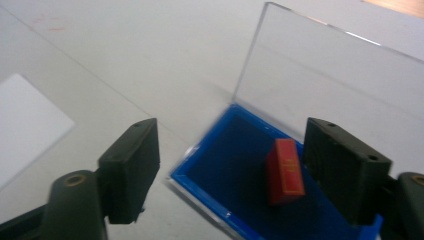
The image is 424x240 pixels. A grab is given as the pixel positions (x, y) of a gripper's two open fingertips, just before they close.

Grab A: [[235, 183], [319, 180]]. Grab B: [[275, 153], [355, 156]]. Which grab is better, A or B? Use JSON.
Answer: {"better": "A", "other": "finger_hits_object"}

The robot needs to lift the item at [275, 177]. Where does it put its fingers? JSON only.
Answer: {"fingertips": [[271, 233], [280, 134]]}

